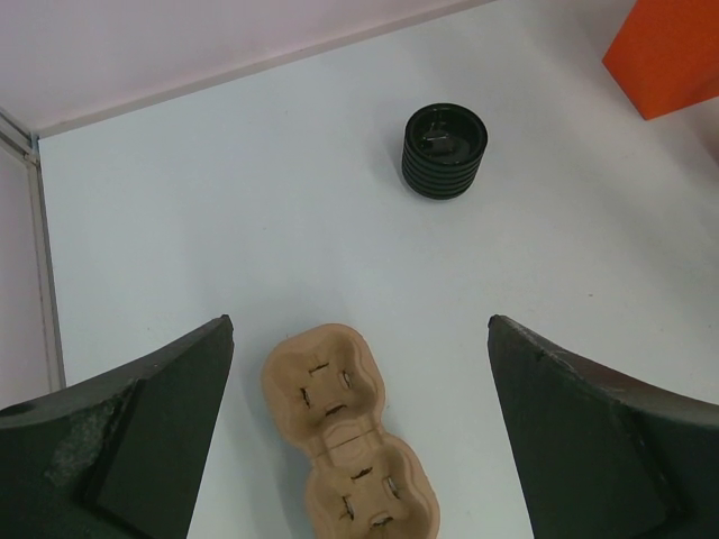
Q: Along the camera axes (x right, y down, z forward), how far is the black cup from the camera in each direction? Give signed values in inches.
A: (3.7, -6.2, 19.9)
